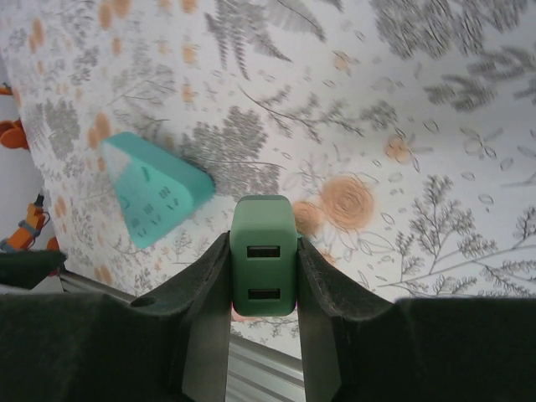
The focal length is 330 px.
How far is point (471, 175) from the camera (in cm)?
17.9
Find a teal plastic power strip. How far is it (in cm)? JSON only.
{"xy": [159, 188], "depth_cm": 32.0}
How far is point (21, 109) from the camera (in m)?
0.661
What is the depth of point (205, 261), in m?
0.107
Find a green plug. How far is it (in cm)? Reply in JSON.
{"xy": [263, 228], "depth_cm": 12.2}
